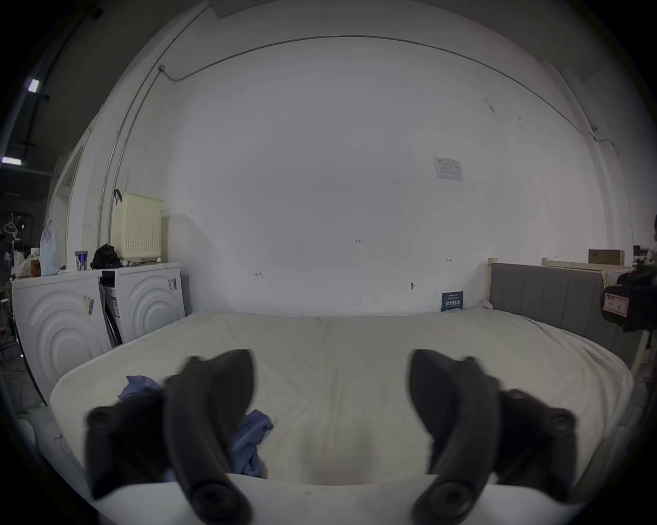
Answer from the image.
As the crow flies, the surface at (x=322, y=180) to the surface at (x=311, y=382) is 43.2 in.
From the viewpoint of this photo, the surface at (x=439, y=274) is 45.0 in away.
The surface at (x=168, y=199) is more remote from the camera than the surface at (x=310, y=362) by 25.1 in.
Looking through the camera, the surface at (x=322, y=180) is about 45.9 in away.
The camera sees the surface at (x=311, y=382) at a depth of 19.7 in.
